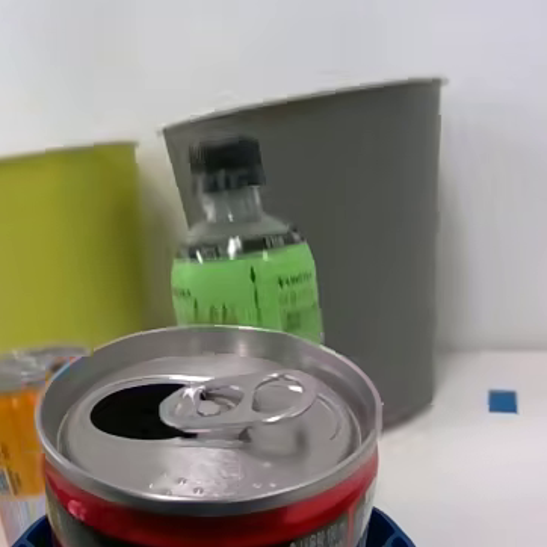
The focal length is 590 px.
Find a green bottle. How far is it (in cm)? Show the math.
Location: (237, 263)
Endpoints: (185, 239), (302, 239)
Apparent size = 302 - 185 = 117 px
Physical size ≈ 5.0 cm
Depth = focal length * physical size / apparent size = 590 * 5.0 / 117 = 25.2 cm
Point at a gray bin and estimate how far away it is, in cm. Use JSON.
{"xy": [364, 182], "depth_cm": 35.8}
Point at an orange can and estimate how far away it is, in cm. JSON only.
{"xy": [3, 401], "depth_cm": 21.7}
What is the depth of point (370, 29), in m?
0.481
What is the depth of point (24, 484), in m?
0.224
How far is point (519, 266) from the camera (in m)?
0.500
